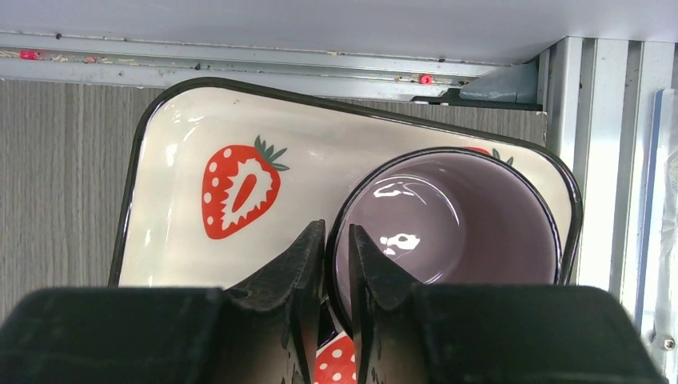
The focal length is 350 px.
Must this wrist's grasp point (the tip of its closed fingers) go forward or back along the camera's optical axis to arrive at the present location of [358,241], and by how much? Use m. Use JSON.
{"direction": "back", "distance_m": 0.031}

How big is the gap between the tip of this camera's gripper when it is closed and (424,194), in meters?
0.05

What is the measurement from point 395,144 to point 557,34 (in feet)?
0.41

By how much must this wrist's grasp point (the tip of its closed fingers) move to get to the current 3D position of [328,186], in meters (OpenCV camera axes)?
(-0.005, -0.021, 0.063)

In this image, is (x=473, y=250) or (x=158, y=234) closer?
(x=473, y=250)

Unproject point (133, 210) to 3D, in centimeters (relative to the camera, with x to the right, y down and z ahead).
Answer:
(-12.0, 1.0, 19.9)

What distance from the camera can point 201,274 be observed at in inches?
8.32

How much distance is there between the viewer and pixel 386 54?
0.860 ft

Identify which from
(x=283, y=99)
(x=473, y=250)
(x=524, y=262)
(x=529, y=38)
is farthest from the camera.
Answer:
(x=529, y=38)

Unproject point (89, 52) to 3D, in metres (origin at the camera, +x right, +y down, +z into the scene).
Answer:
(-0.183, -0.102, 0.249)

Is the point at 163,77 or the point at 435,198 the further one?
the point at 163,77

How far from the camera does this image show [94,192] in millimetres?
212

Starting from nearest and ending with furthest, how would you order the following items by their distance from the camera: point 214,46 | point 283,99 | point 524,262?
1. point 524,262
2. point 283,99
3. point 214,46

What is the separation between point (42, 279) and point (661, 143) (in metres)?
0.40

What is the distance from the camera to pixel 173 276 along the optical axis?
0.690ft

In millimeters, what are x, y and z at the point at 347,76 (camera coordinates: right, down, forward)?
(5, -89, 264)

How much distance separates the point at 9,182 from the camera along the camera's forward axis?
0.691ft

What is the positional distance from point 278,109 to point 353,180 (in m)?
0.06

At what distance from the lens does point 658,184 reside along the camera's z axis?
219 millimetres

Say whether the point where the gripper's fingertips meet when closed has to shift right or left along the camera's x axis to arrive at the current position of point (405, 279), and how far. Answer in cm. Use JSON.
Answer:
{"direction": "right", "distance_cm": 1.9}

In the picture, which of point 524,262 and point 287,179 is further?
point 287,179

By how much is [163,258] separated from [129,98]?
3.96 inches

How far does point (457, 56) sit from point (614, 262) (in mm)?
177

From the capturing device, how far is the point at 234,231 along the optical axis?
8.32 inches

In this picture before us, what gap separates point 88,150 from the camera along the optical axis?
0.694 ft

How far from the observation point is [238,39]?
0.808 ft

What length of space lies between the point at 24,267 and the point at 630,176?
387mm
